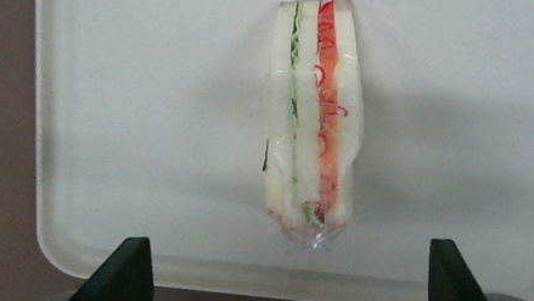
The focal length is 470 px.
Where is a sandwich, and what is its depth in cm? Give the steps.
Location: (312, 126)
Edge pixels: (268, 119), (362, 124)
Apparent span = √((362 - 268)² + (124 - 119)²) = 94 px
Real span ≈ 4.9 cm
Distance from the camera = focal length · real span / apparent span = 470 · 4.9 / 94 = 24.5 cm
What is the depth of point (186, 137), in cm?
32.5
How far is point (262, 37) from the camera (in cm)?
31.2
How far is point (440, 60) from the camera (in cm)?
31.7
